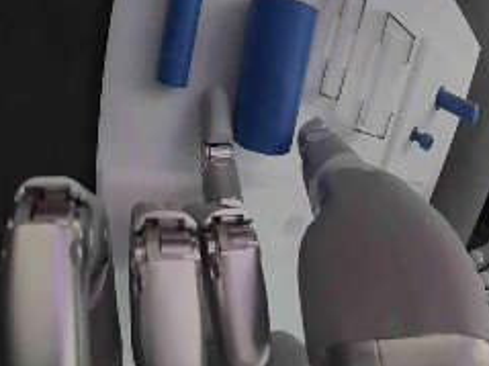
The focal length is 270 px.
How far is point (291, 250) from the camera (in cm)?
20.8
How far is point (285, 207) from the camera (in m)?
0.19
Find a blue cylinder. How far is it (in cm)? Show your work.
Position in the image: (281, 27)
Opposite edges: (239, 67), (304, 78)
Size in pixels = sqrt((304 - 239)^2 + (78 - 67)^2) = 66 px
Actual size ≈ 2.9 cm
Depth = focal length * actual size / size in pixels = 270 * 2.9 / 66 = 11.9 cm
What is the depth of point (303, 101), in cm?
16.3
